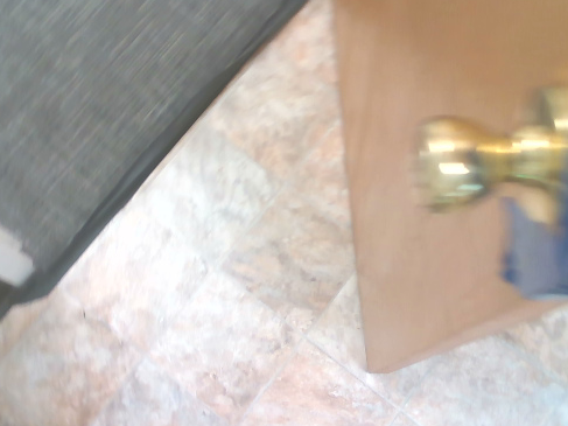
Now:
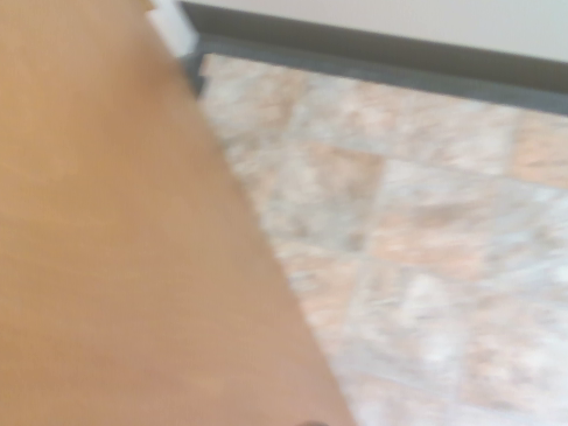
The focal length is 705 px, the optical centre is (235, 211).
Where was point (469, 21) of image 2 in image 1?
out of view
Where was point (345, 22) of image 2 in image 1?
out of view
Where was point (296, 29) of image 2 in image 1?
out of view
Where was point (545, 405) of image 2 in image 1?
[554, 347]
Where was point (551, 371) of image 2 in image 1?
out of view
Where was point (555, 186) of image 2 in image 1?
out of view
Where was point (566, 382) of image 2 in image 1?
out of view
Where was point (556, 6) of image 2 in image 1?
out of view
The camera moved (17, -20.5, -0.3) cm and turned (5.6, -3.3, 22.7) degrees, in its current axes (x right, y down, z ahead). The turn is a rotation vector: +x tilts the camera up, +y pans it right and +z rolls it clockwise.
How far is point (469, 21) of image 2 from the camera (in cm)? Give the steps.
In image 1: out of view, so can't triangulate
Depth by eye ≈ 120.0 cm
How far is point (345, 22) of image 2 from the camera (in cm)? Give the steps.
In image 1: out of view, so can't triangulate
Depth by eye ≈ 130.8 cm
